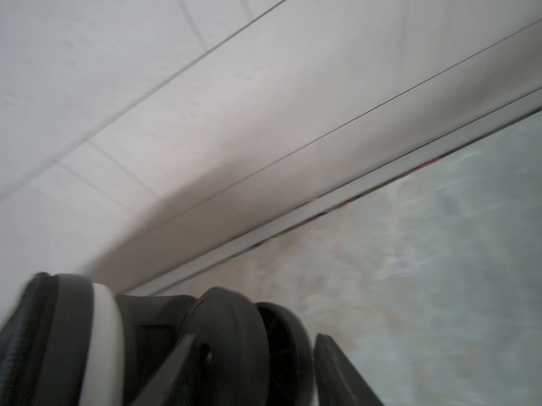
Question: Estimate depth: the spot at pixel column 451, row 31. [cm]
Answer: Roughly 21.2 centimetres.

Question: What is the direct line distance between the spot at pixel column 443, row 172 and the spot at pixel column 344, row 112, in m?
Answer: About 0.130 metres, straight-line.

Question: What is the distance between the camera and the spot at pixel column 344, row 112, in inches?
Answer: The depth is 9.4 inches.

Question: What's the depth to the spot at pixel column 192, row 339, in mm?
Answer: I'd say 80 millimetres.

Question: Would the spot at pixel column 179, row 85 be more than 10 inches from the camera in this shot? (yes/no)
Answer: No

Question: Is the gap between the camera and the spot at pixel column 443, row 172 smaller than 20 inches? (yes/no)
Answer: Yes

